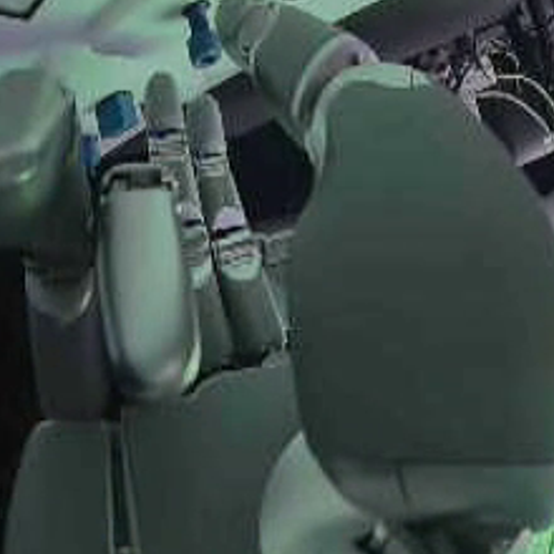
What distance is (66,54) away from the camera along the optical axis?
0.111 meters

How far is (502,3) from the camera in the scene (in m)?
0.335

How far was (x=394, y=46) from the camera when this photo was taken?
368mm

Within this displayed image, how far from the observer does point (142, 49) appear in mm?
130

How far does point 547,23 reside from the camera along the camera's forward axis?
37.1cm

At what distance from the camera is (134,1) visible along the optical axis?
95mm

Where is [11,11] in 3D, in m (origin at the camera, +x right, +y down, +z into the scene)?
(-0.064, -0.044, 0.053)

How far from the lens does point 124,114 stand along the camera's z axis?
0.538 ft

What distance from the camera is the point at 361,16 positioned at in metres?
0.215

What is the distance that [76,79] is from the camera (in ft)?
0.434
